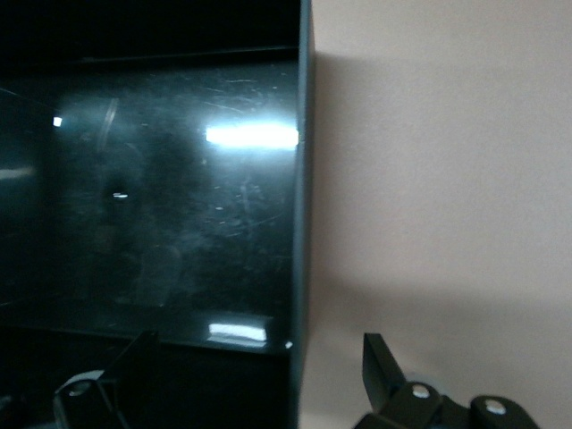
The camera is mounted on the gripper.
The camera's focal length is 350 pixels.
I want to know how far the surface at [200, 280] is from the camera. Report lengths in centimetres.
26.2cm
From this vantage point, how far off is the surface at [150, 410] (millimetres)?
196mm
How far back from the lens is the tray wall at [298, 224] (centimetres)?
15.8cm
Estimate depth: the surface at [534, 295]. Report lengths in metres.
0.219m
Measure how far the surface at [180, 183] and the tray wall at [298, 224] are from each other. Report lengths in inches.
5.6in
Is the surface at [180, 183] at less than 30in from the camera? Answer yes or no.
Yes
